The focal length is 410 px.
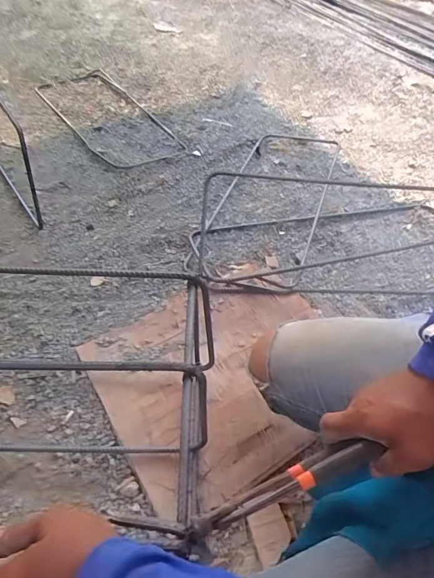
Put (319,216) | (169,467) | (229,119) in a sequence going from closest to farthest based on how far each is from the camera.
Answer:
(169,467) → (319,216) → (229,119)

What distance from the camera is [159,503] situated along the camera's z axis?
2.049 ft

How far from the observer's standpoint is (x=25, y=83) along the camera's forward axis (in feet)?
4.593

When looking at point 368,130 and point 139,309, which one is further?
point 368,130

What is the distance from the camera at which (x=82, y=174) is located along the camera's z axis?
45.71 inches

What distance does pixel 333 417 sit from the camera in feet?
1.275

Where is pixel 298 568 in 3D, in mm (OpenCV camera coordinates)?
(84, 288, 419)

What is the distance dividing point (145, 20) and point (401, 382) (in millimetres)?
2007

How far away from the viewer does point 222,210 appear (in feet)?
3.659

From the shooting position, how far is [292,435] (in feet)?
2.304

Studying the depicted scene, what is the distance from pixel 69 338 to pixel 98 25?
1.560m

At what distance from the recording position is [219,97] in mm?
1561

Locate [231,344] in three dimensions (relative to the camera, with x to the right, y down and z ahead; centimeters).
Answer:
(2.8, 11.1, 81.1)

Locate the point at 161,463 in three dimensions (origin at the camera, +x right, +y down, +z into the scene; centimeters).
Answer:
(-8.9, 27.8, 65.0)

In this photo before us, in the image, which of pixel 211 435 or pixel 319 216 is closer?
pixel 211 435

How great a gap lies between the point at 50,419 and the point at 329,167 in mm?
1084

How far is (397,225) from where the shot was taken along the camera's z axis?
113.8cm

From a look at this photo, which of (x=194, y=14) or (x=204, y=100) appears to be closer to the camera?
(x=204, y=100)

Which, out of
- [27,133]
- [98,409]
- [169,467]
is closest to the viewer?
[169,467]

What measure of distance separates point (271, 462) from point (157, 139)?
1029 mm

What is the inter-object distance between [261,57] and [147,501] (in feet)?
6.394

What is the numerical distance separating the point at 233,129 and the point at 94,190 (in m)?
0.564

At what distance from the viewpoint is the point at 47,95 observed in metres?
1.367
